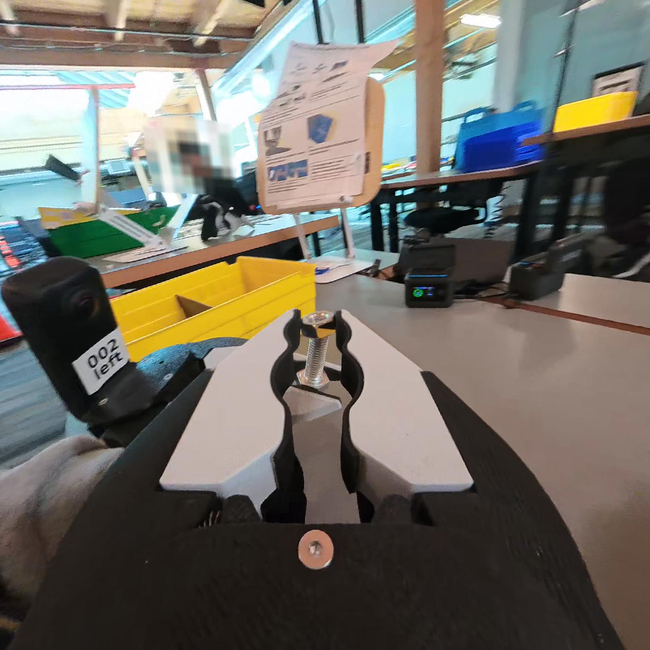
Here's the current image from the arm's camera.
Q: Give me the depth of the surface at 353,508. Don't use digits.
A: twenty-two centimetres
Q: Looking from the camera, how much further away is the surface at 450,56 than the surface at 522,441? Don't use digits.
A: three hundred sixty-four centimetres
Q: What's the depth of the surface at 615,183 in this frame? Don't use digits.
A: one hundred fifty-two centimetres
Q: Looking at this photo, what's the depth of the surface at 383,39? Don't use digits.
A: four hundred thirty-one centimetres
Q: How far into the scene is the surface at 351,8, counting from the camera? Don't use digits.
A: three hundred ninety-seven centimetres
